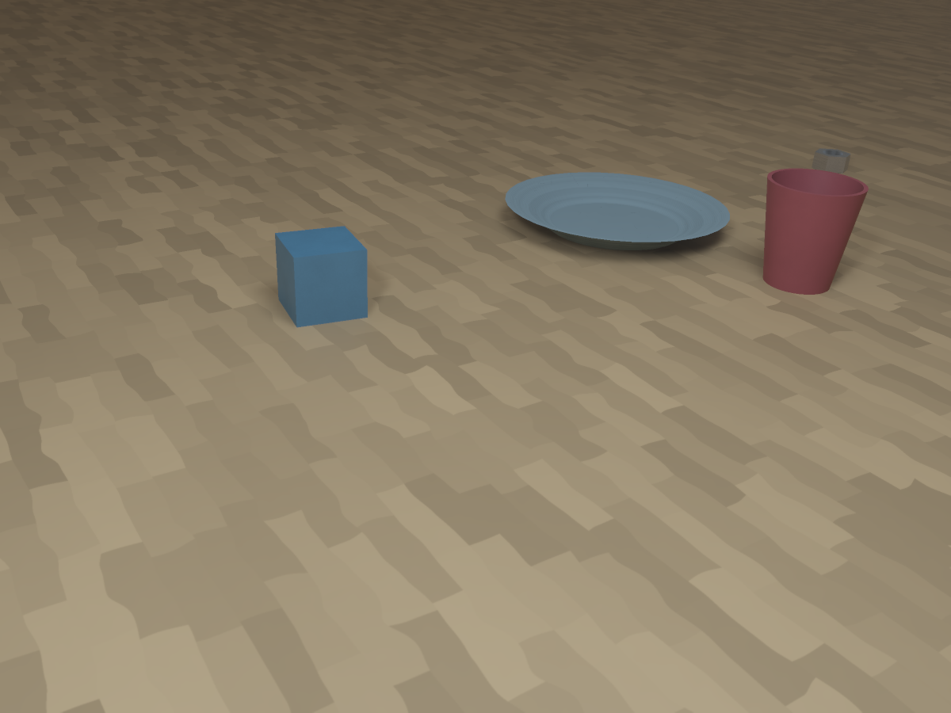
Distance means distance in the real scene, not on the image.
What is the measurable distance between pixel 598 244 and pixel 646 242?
0.046m

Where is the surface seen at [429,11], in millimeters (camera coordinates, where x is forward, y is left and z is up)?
(1981, 95, 719)

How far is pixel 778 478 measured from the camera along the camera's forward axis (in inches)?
18.32

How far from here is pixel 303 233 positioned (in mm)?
612

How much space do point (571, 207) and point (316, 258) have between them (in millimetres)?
312

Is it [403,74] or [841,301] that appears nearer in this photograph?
[841,301]

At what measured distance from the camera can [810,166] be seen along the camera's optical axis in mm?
995

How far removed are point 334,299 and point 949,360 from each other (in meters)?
0.385

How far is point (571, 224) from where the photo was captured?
78.2 cm

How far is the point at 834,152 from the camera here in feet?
3.254

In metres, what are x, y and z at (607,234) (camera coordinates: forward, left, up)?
(0.763, -0.106, 0.098)

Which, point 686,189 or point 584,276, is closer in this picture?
point 584,276

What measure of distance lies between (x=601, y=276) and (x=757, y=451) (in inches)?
9.34

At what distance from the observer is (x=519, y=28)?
5.969ft

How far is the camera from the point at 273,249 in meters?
0.714

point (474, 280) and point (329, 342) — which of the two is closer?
point (329, 342)

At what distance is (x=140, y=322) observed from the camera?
1.939 ft
